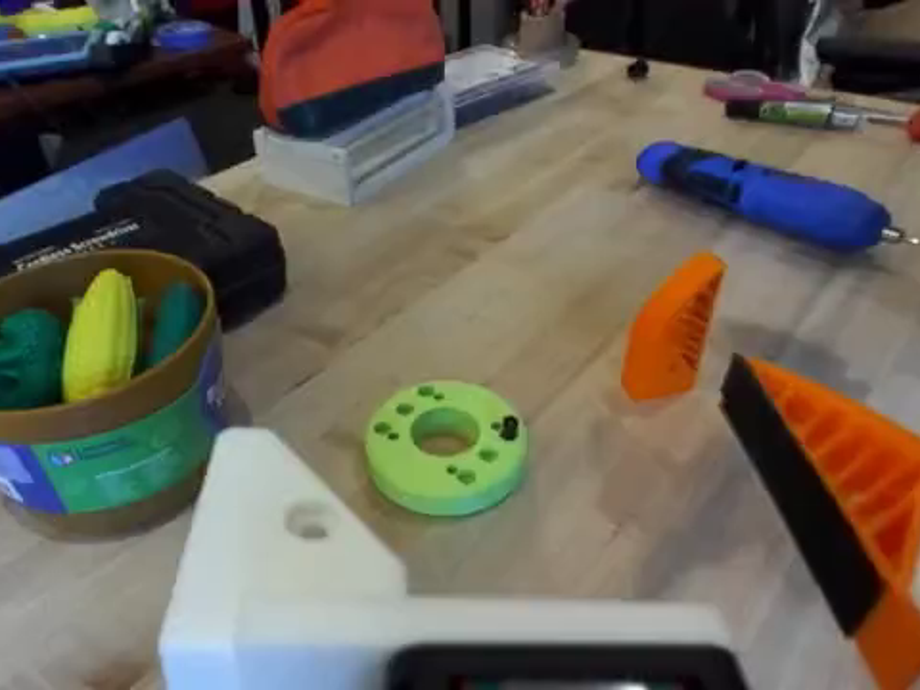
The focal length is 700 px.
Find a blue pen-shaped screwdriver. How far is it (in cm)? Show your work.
Position in the image: (813, 209)
Endpoints: (640, 155), (918, 243)
Size in pixels = √((918 − 640)² + (243 − 155)²) = 292 px
True size ≈ 22.5 cm
Depth = focal length × true size ÷ size in pixels = 700 × 22.5 ÷ 292 = 53.9 cm
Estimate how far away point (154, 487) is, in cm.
34.7
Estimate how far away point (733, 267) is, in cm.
53.1
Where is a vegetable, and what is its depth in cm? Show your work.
Position in the image: (102, 338)
Endpoints: (69, 332), (137, 341)
Size in pixels = √((137 − 69)² + (341 − 332)²) = 69 px
True size ≈ 3.2 cm
Depth = focal length × true size ÷ size in pixels = 700 × 3.2 ÷ 69 = 32.5 cm
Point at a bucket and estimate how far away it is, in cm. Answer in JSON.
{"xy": [92, 460], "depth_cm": 31.8}
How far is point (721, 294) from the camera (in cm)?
50.5
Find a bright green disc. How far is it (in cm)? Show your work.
Position in the image: (455, 478)
Endpoints: (367, 448), (526, 448)
Size in pixels = 526 − 367 = 159 px
True size ≈ 8.5 cm
Depth = focal length × true size ÷ size in pixels = 700 × 8.5 ÷ 159 = 37.4 cm
